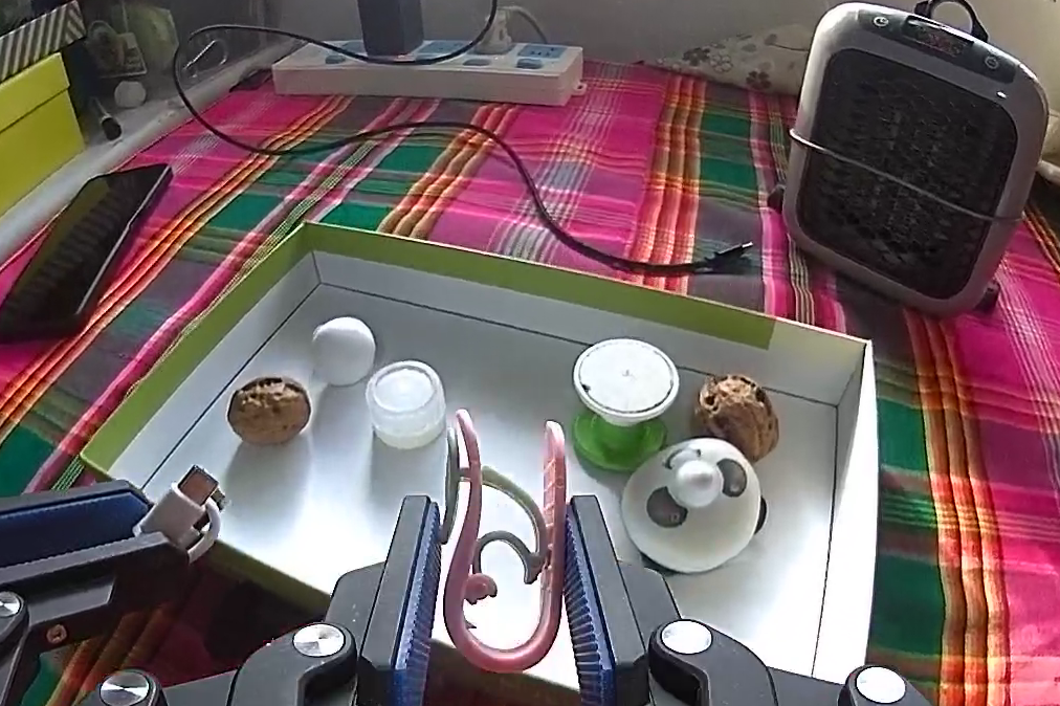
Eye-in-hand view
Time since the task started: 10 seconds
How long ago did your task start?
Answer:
The task started 10 seconds ago.
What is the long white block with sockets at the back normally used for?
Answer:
Plugging in several electrical devices
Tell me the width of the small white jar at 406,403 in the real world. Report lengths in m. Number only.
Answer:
0.027
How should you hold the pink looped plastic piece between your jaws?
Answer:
Grip it gently but firmly so the thin plastic doesn't bend or slip out.
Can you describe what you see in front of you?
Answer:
Gripper jaws hold a pink looped plastic piece over a shallow white-lined box containing walnuts, a white ball and other small items, on a colourful plaid cloth.
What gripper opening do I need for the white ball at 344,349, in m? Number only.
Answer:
0.024
